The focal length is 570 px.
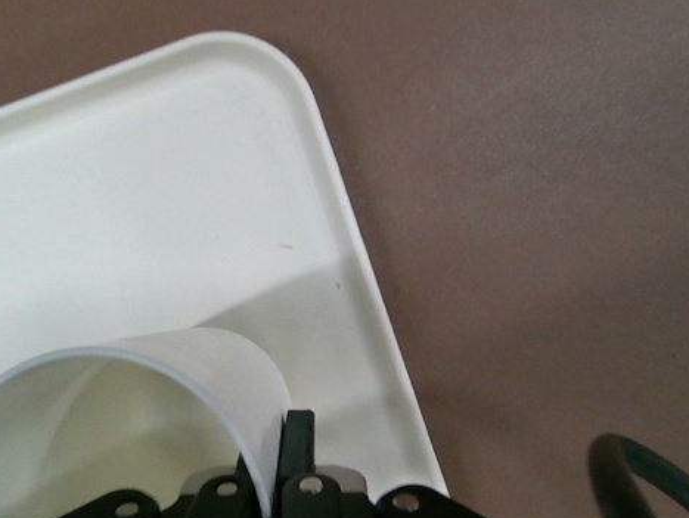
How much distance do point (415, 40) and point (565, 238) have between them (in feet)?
0.28

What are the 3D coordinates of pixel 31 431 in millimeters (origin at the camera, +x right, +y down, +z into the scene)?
(-80, 44, 143)

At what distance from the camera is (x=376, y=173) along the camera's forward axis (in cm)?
19.8

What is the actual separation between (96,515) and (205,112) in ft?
0.43

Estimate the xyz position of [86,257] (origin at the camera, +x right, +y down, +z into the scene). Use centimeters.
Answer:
(-9.1, -0.1, 19.8)

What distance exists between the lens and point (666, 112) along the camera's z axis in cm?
19.7

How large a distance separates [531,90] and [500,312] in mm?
77

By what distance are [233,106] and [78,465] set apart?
12.2 cm

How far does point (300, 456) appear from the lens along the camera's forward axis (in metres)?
0.14

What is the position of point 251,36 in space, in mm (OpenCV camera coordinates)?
(-33, -79, 197)

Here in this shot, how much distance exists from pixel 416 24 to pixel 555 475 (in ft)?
0.54

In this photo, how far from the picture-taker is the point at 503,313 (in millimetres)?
200

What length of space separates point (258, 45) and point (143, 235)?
0.251 feet

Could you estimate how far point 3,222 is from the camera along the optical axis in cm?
19.7

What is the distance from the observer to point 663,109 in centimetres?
19.7

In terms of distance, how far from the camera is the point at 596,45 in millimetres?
196

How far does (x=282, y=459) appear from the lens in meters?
0.14

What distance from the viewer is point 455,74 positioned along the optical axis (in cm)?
19.7
